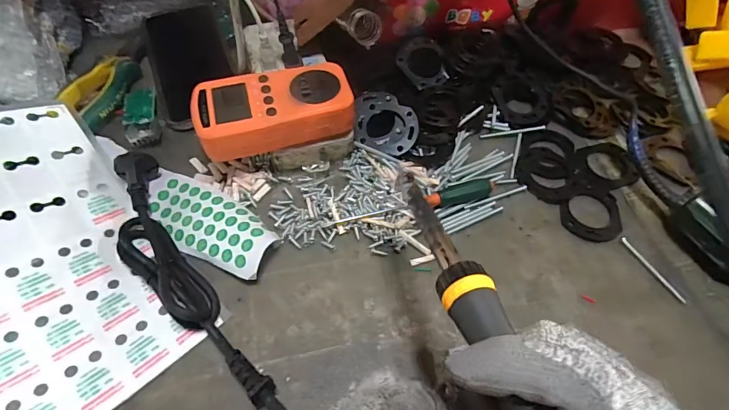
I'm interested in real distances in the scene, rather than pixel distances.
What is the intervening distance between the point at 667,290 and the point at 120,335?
41.0 cm

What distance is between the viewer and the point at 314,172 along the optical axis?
1.213 ft

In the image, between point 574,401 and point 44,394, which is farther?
point 44,394

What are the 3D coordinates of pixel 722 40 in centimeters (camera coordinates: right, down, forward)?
(38.9, -17.8, 43.9)

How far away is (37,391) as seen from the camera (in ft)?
0.836

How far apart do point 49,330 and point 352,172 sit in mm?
253

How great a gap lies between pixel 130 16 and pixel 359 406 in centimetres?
49.6

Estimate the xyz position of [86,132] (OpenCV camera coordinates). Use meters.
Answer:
(-0.248, -0.064, 0.360)

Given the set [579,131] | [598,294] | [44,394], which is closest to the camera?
[44,394]

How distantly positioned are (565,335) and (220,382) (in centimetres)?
22.1

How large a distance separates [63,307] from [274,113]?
205 millimetres

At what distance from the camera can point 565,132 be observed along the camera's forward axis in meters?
0.403

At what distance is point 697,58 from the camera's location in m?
0.448

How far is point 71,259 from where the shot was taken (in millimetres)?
304

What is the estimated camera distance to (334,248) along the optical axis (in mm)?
331

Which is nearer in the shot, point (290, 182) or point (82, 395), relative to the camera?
point (82, 395)

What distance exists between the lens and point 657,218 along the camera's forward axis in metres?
0.354

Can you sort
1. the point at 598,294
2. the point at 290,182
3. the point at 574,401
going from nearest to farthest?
the point at 574,401
the point at 598,294
the point at 290,182

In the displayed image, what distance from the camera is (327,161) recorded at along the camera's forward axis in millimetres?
373

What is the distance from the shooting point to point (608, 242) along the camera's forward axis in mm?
335

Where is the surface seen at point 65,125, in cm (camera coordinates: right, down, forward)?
(-26.2, -7.0, 35.4)

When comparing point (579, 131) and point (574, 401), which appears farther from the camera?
point (579, 131)

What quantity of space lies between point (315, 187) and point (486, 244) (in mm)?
156
